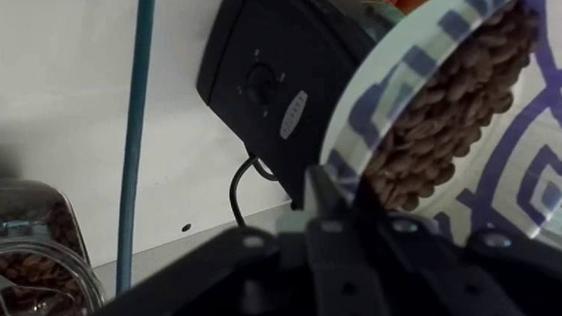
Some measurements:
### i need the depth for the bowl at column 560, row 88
I'd say 20.8 centimeters.

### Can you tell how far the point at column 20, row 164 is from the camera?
Somewhere near 43.5 centimeters.

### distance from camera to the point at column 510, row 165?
Close to 22.4 centimeters.

